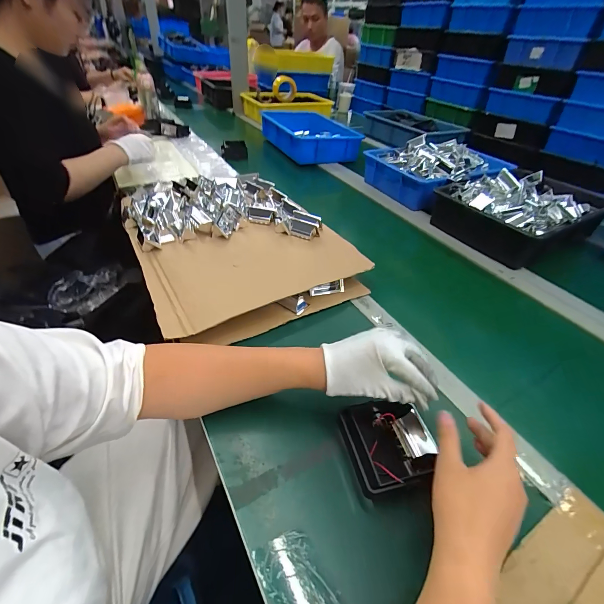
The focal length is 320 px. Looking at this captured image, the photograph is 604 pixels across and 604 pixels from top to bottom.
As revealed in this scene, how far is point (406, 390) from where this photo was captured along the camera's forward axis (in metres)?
0.35

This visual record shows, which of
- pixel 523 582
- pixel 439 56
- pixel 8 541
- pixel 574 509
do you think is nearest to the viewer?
pixel 8 541

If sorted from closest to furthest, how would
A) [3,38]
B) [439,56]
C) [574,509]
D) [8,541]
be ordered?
1. [8,541]
2. [574,509]
3. [3,38]
4. [439,56]

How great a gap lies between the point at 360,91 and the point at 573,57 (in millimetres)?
998

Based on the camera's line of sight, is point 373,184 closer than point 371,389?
No

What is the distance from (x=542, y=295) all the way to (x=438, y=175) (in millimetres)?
438

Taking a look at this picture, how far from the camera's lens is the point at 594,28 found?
38.82 inches

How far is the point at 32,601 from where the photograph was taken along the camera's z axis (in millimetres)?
213

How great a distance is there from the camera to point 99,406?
31.9 centimetres

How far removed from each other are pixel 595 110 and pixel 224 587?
175.7 cm

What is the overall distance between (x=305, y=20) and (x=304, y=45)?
207 mm

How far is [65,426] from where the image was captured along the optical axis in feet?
0.98

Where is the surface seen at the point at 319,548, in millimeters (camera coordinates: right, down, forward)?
(16, 229, 306)

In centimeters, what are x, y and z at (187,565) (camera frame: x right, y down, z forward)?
(-27.1, 62.1, 77.7)

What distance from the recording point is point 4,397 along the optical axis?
9.68 inches

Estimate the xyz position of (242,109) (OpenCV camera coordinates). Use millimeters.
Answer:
(-309, -1001, 1624)

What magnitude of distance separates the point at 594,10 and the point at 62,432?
176.2 cm

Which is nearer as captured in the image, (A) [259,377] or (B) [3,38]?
(A) [259,377]

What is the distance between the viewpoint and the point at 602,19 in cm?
94.6

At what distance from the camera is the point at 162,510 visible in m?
0.48

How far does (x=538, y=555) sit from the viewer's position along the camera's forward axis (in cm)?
30.8

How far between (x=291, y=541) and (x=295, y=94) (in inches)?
75.90

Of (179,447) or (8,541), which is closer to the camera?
(8,541)
